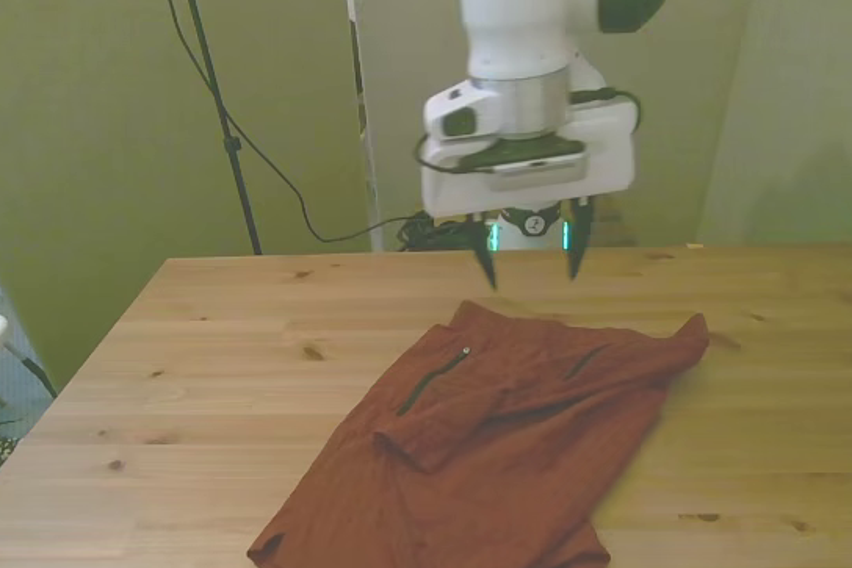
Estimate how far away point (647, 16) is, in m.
0.545
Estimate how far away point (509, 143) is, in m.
0.543
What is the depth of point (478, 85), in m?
0.519
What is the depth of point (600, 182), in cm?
57.6
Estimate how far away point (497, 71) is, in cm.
50.0
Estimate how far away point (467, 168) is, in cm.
56.6
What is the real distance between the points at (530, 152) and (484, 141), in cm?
4.8
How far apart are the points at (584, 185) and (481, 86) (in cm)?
13.8
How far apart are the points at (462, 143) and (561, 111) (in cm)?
8.8
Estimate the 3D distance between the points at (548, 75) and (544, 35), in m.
0.031
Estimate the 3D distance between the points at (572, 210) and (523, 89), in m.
0.141
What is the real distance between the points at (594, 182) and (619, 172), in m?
0.024
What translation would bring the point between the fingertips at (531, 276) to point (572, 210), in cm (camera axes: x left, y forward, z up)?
-3.2, -5.1, 6.2
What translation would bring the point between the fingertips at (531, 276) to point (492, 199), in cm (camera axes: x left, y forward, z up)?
4.7, -6.9, 7.0
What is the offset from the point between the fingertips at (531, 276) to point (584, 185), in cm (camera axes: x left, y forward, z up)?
-3.9, -7.3, 8.2
